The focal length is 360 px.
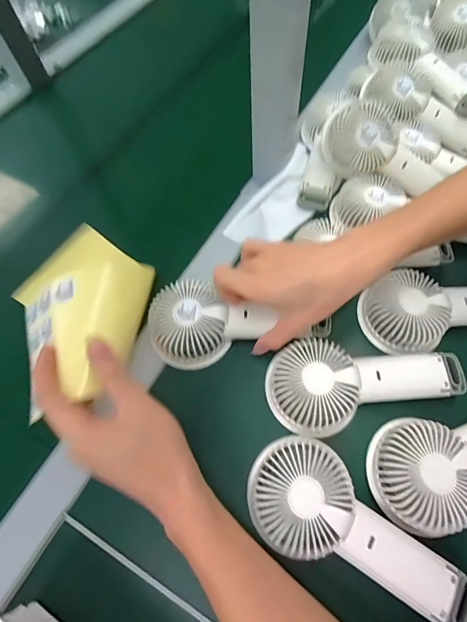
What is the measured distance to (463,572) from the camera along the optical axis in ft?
0.933

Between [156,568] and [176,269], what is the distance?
0.494m

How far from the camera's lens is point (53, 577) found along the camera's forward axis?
1.042 feet

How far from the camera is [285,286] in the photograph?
1.020 feet

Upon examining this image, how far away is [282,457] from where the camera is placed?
0.313 meters

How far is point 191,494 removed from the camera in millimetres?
273

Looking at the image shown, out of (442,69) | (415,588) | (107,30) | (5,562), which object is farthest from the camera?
(107,30)

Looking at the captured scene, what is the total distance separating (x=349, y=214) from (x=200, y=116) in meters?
0.339

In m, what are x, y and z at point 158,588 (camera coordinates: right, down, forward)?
(-0.058, 0.219, 0.315)

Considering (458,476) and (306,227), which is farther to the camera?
(306,227)

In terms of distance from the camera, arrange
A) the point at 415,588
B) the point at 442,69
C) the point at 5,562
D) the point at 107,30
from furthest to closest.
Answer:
the point at 107,30, the point at 442,69, the point at 5,562, the point at 415,588

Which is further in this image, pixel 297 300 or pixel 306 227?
pixel 306 227

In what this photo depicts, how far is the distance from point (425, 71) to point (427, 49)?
1.53 inches

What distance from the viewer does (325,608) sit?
11.17 inches

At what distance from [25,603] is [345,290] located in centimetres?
34.5

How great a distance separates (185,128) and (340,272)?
0.448 metres

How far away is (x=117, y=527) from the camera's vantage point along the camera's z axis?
13.69 inches

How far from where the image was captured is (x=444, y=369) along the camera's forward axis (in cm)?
33.3

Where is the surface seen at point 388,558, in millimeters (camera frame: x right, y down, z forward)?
(118, 186, 283)

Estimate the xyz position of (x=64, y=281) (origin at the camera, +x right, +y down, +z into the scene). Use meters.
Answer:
(-0.148, -0.028, 0.330)

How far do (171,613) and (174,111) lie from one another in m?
0.639

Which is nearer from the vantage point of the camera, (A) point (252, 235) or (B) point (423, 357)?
(B) point (423, 357)

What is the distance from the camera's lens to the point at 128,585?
315 mm
